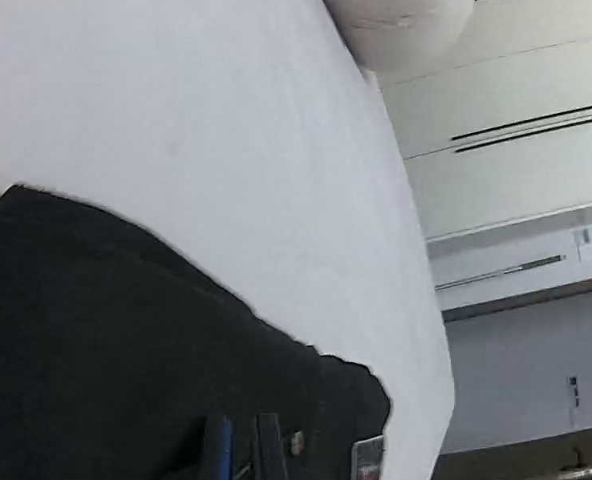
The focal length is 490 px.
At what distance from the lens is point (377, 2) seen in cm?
86.4

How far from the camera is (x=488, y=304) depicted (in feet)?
8.366

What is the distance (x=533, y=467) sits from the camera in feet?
6.082

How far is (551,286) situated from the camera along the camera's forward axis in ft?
7.939

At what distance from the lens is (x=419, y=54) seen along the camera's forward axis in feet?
3.403

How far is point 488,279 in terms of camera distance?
2511mm

